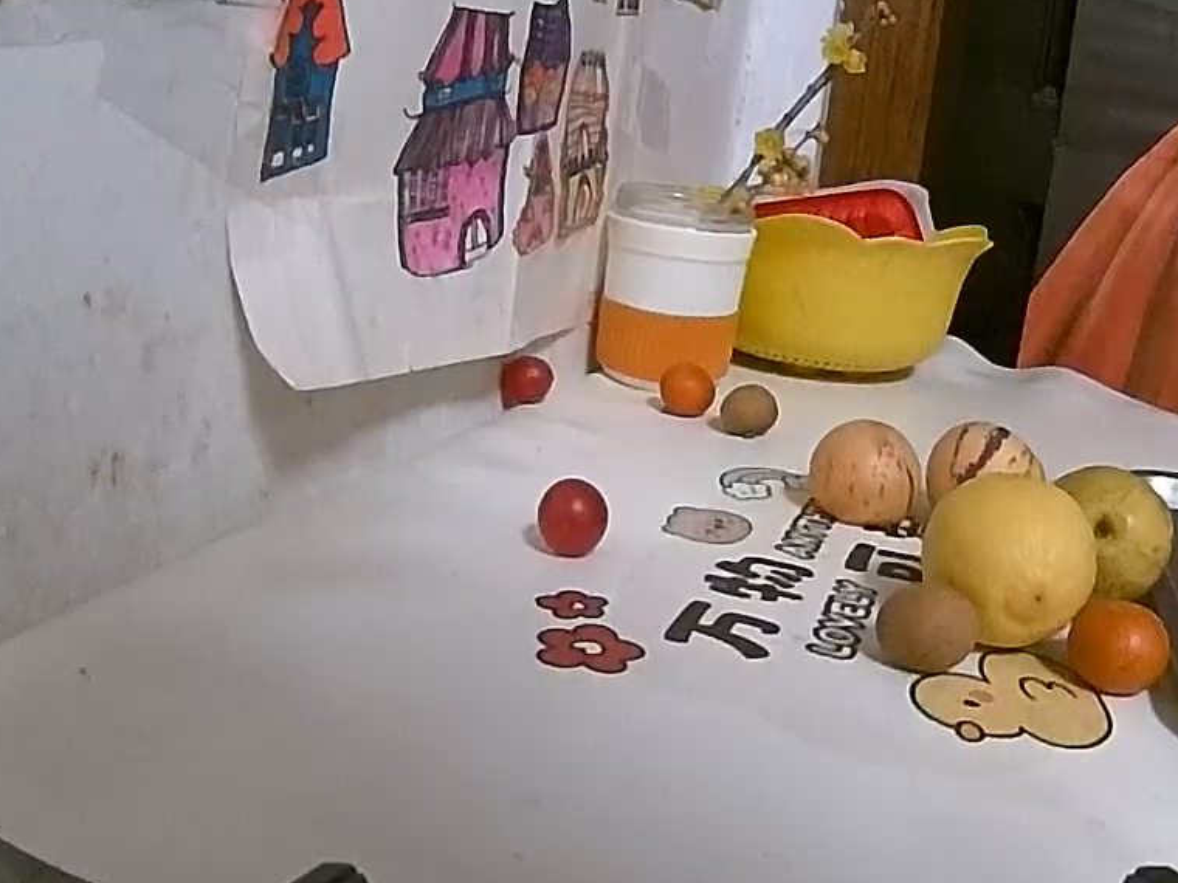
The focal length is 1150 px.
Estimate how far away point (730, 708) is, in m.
0.31
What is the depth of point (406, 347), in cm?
42.8
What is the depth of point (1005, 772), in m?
0.29
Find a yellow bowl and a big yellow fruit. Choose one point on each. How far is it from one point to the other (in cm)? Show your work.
Yellow bowl: pixel (840, 302), depth ≈ 67.7 cm
Big yellow fruit: pixel (1012, 547), depth ≈ 34.7 cm
Offset in the image plane ≈ 16.4 cm
Depth offset = 67.7 − 34.7 = 33.0 cm
Distance = √(offset in the image plane² + depth offset²) = √(16.4² + 33.0²) = 36.9 cm
